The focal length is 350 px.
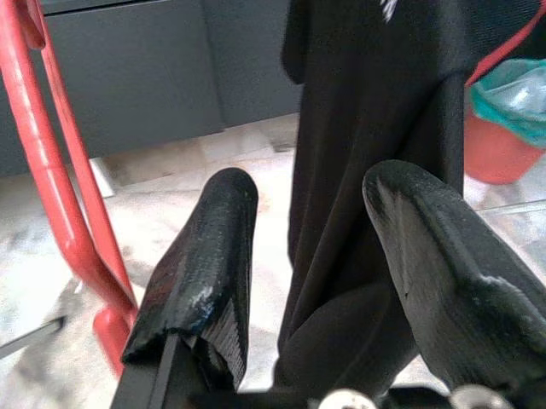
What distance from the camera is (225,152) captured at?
1.17 meters

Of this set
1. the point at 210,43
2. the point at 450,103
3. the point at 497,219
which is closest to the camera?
the point at 450,103

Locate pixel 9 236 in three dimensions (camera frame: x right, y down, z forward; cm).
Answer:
(-78.7, 9.9, 102.4)

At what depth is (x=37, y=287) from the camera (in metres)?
0.89

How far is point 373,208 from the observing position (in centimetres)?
9.5

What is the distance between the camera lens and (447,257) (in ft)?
0.20

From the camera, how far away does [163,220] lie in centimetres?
102.1

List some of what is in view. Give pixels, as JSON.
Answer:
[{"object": "black garment", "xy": [368, 128]}, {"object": "red hanger", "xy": [47, 170]}]

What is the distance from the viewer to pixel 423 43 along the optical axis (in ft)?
0.35

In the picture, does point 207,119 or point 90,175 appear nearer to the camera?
point 90,175

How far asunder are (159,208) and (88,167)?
906mm

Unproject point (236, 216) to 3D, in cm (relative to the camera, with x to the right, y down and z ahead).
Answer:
(-0.7, 0.3, 7.0)

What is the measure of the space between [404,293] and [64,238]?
0.301 ft

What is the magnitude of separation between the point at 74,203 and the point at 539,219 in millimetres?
1188

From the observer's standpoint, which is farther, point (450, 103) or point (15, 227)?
point (15, 227)

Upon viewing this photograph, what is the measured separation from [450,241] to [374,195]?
3.3 cm

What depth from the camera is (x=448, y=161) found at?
0.332 ft

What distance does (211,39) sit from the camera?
68.0 centimetres
